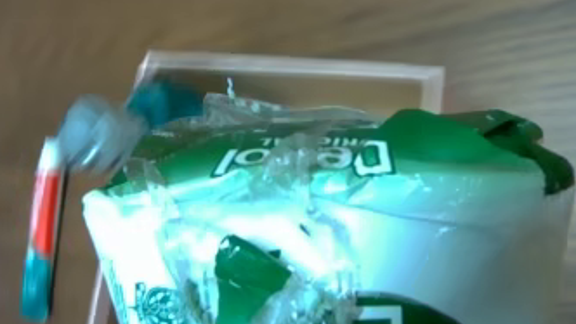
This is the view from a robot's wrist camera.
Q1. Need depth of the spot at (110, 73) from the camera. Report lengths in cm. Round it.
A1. Roughly 51 cm.

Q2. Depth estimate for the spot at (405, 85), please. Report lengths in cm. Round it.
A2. Roughly 38 cm.

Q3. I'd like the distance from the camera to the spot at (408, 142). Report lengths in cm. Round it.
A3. Roughly 7 cm.

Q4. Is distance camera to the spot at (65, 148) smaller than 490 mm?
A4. Yes.

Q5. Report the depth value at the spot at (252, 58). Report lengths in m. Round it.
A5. Roughly 0.45 m.

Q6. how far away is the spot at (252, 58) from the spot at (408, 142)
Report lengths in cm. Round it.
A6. Roughly 39 cm.

